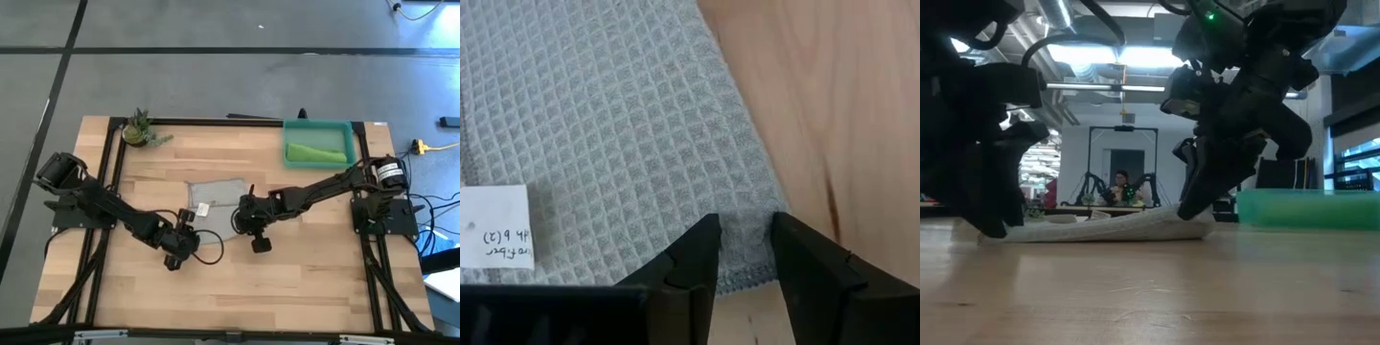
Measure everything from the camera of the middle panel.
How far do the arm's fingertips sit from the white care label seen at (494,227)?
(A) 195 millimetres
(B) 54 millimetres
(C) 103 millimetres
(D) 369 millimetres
(C) 103 millimetres
